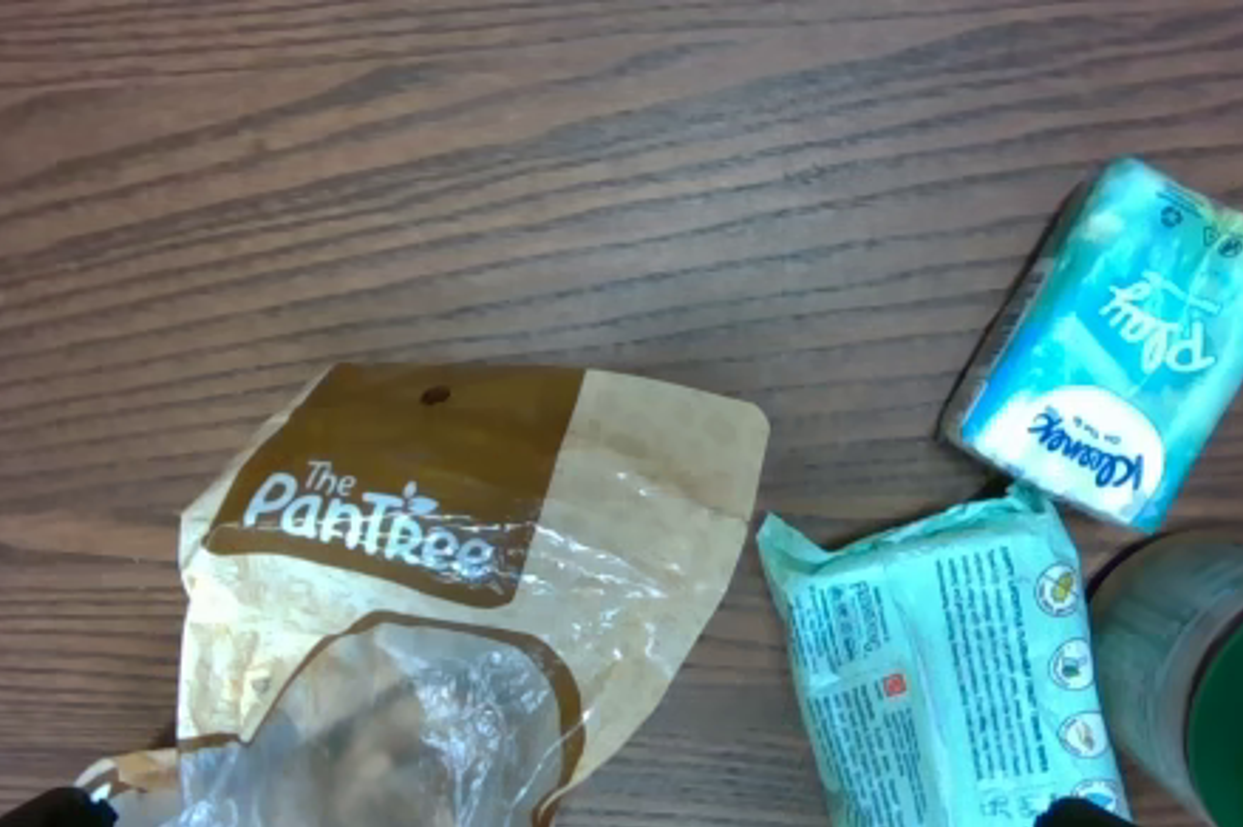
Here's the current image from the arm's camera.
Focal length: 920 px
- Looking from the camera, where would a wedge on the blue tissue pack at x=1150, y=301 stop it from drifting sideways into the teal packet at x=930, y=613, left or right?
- Left
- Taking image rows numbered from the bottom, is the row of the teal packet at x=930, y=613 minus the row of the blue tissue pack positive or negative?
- Negative
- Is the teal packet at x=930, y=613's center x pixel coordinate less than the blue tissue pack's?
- Yes
